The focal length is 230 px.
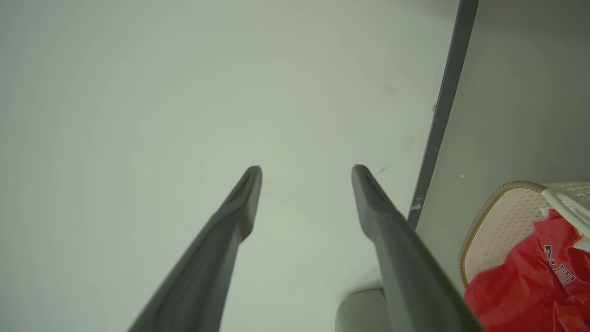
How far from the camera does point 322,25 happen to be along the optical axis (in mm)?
449

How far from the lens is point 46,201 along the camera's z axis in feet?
1.89

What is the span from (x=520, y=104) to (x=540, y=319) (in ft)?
1.22

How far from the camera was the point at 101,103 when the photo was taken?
465 mm

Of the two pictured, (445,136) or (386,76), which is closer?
(386,76)

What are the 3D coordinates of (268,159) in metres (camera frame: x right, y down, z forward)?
(-0.074, -0.011, 0.618)

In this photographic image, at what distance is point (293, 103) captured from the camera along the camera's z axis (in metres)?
0.53

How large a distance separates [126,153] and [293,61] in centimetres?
44.9

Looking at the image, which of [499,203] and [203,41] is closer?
[499,203]

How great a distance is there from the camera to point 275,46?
0.46 meters

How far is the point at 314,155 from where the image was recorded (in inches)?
24.86

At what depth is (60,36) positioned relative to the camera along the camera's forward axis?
38.3cm

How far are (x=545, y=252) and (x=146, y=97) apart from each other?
0.79 m

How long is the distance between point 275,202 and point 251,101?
331 mm

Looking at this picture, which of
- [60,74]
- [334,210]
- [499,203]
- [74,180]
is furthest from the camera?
[334,210]

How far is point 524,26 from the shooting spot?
1.262ft

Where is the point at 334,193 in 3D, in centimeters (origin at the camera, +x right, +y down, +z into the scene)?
(12.2, 9.5, 72.9)

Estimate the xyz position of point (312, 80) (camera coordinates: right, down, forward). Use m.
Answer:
(0.035, -0.186, 0.510)

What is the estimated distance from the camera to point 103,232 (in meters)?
0.67

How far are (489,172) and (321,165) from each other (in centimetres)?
39.6

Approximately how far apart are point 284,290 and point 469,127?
3.147 feet

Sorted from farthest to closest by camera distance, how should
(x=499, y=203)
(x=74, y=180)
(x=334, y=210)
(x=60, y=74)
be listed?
1. (x=334, y=210)
2. (x=74, y=180)
3. (x=60, y=74)
4. (x=499, y=203)

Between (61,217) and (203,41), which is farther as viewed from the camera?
(61,217)
